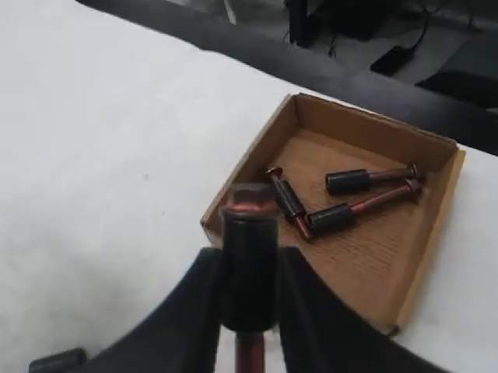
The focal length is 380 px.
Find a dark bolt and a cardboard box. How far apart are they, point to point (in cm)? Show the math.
Dark bolt: at (289, 203), depth ≈ 31.3 cm
Cardboard box: at (374, 263), depth ≈ 29.3 cm
Gap across the image ≈ 7.6 cm
Depth gap = 31.3 - 29.3 = 2.0 cm
Distance = √(gap across the image² + depth gap²) = √(7.6² + 2.0²) = 7.9 cm
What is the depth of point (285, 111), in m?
0.35
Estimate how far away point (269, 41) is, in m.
0.47
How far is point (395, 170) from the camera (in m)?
0.33
